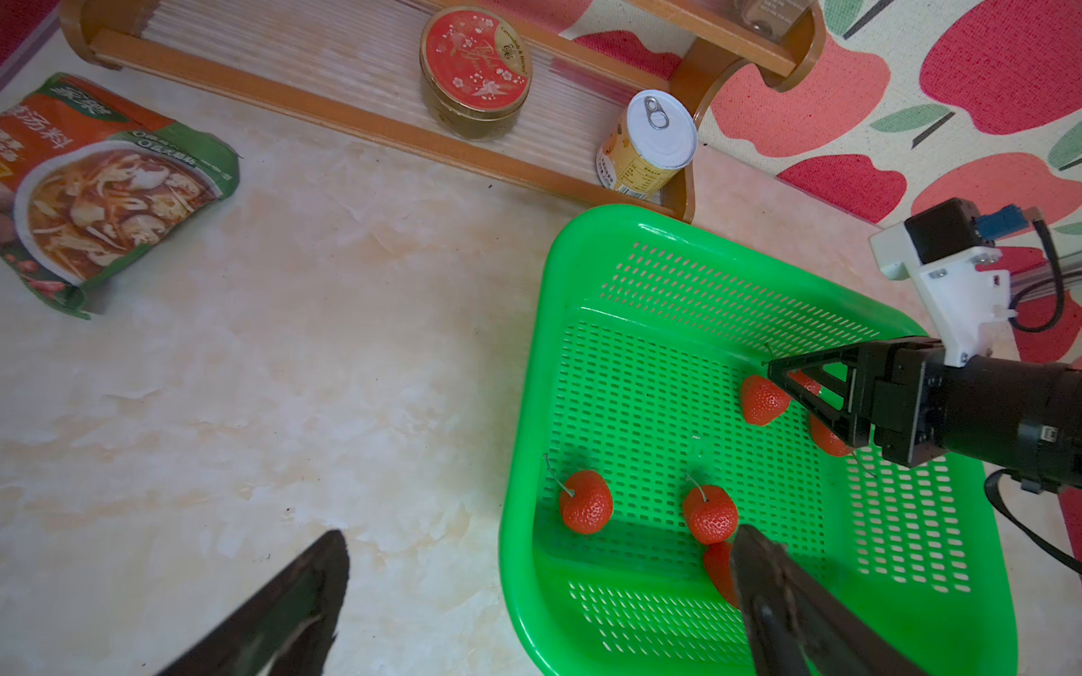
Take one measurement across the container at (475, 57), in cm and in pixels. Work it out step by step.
Actual size ≈ 9.5 cm
Edges: (422, 73), (531, 73)
Size in pixels = 531 - 422 = 109 px
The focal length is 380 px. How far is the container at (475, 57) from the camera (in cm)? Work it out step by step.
Depth = focal length * actual size / size in pixels = 380 * 9.5 / 109 = 33.1 cm
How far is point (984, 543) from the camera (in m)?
0.27
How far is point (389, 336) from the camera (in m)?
0.29
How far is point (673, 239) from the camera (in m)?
0.27
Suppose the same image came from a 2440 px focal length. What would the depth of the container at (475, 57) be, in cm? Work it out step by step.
Depth = focal length * actual size / size in pixels = 2440 * 9.5 / 109 = 212.7 cm
